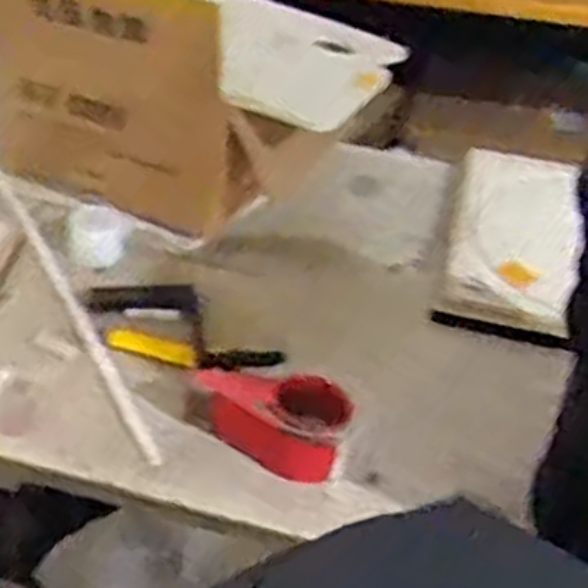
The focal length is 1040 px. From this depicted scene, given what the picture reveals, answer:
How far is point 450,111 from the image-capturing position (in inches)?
92.96

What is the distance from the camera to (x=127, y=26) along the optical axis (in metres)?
1.143

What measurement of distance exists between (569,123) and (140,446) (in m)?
1.748

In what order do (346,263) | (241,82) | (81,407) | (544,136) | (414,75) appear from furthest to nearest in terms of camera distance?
(544,136), (414,75), (346,263), (241,82), (81,407)

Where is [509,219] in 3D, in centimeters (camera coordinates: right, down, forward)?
(26.0, -9.0, 128.8)

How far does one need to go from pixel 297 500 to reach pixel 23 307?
0.382 metres

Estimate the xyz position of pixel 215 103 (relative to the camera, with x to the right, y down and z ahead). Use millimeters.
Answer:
(-90, -220, 1191)

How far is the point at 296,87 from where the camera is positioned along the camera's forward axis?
1168 mm

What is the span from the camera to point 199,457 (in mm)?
993

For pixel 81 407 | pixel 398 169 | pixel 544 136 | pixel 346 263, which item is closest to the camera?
pixel 81 407

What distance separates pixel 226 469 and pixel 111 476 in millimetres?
109

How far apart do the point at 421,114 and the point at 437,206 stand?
1037mm

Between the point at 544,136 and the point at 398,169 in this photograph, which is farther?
the point at 544,136

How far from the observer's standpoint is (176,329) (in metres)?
1.098

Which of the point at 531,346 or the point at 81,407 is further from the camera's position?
the point at 531,346

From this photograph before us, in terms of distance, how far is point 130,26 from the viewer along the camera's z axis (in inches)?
44.94

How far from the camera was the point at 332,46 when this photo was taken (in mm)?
1292

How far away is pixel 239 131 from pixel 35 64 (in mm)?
258

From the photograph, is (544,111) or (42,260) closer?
(42,260)

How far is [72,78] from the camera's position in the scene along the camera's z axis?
1207 millimetres

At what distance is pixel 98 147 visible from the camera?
1.273 m

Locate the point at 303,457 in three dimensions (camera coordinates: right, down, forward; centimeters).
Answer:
(0.8, 15.5, 99.7)

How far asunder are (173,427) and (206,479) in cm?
6.7
